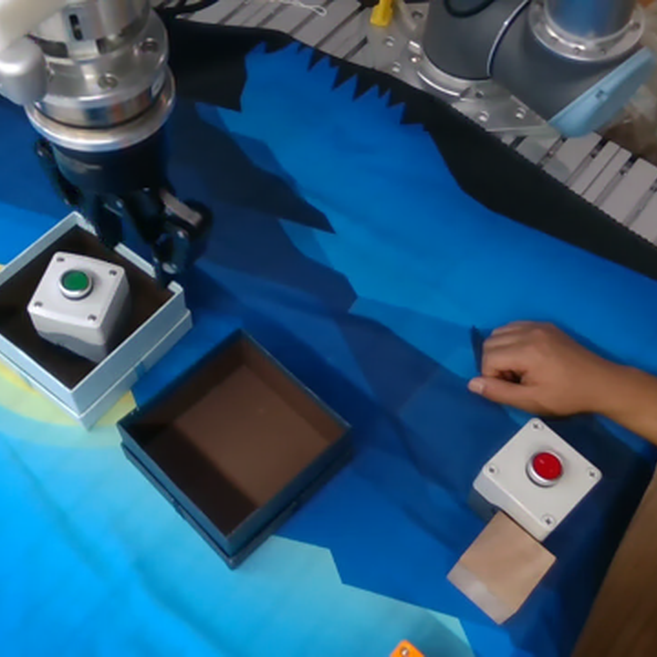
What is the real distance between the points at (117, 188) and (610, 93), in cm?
55.2
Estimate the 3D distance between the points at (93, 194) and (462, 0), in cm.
53.1
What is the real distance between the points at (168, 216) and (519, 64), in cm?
50.7
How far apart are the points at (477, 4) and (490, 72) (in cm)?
7.4
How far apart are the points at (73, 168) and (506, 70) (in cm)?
56.6
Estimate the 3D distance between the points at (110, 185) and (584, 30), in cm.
51.9
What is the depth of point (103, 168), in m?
0.505
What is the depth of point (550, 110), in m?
0.892
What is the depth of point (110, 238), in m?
0.621
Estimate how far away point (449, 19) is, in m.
0.933
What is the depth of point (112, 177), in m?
0.513
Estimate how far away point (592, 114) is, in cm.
85.9
